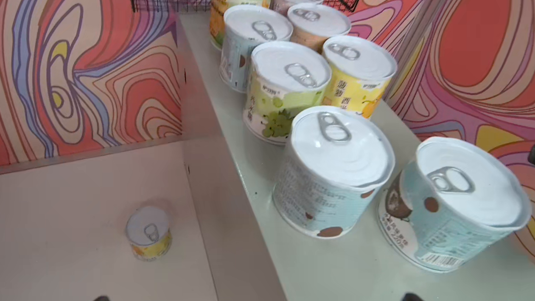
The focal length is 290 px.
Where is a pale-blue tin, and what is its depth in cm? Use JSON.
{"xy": [454, 210], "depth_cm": 18.0}
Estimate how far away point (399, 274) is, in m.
0.214
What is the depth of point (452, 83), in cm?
77.7
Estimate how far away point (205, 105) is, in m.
0.339
